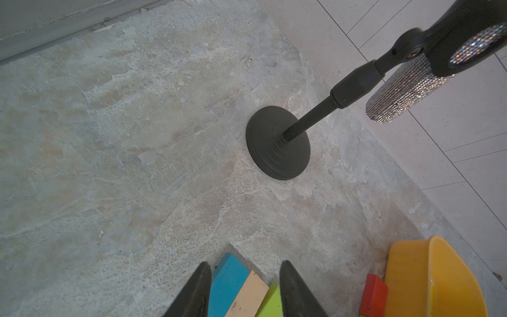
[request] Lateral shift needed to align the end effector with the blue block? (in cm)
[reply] left 1.7
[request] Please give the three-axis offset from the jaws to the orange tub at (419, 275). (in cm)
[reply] right 25.0, down 15.8, forward 9.8
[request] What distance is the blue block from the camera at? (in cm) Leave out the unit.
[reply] 18.3
